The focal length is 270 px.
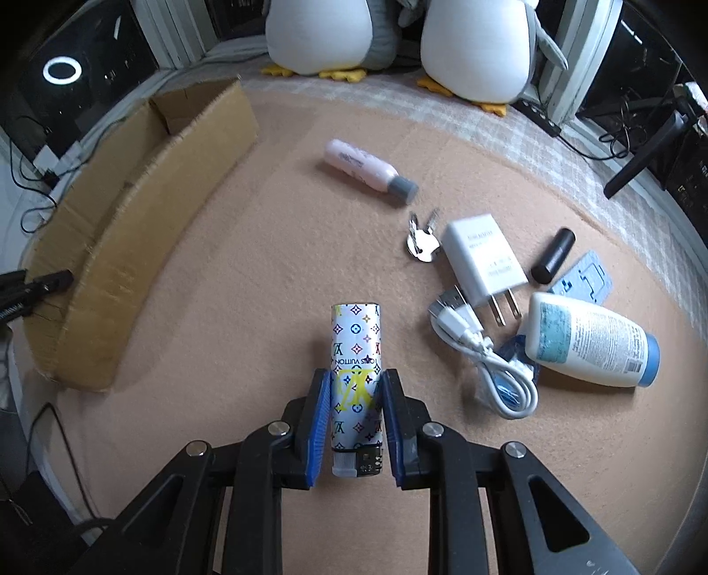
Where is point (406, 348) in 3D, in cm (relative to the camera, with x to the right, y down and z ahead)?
(2.8, 2.2, 14.6)

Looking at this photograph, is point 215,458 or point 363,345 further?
point 363,345

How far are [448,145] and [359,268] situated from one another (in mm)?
141

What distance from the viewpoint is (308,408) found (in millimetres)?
90

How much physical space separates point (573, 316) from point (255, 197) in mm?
222

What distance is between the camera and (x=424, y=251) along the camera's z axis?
162 mm

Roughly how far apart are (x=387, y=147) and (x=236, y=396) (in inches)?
8.28

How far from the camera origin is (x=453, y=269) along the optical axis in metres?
0.150

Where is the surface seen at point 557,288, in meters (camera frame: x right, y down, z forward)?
(0.132, -0.013, 0.143)

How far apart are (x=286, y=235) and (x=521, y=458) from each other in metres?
0.171

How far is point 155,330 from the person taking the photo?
6.10 inches

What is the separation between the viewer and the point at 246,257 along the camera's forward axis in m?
0.167

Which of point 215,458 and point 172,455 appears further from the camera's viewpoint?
point 172,455

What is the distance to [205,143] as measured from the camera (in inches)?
5.70

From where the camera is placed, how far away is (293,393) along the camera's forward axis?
0.141 m

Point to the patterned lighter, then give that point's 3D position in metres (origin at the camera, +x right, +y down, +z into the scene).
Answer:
[355, 376], at (0.000, 0.030, 0.115)

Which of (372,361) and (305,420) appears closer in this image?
(305,420)

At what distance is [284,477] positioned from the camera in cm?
6.4
